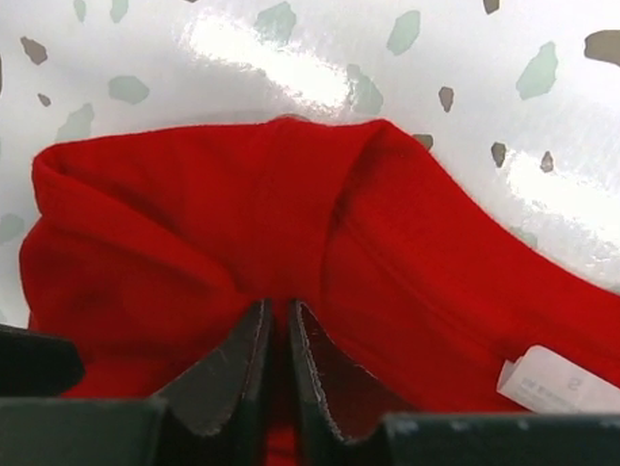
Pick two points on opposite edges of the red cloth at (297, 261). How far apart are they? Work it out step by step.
Physical size ≈ 15.2 cm
Opposite edges: (24, 245), (579, 279)
Apparent size = √((579 - 24)² + (279 - 245)²) = 556 px
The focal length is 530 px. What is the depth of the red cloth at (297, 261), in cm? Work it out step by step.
Depth = focal length × physical size / apparent size = 530 × 15.2 / 556 = 14.5 cm
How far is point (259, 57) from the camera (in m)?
0.149
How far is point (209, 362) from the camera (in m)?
0.098
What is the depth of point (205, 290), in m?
0.149
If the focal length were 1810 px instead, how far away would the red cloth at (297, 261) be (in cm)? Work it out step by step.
Depth = focal length × physical size / apparent size = 1810 × 15.2 / 556 = 49.5 cm
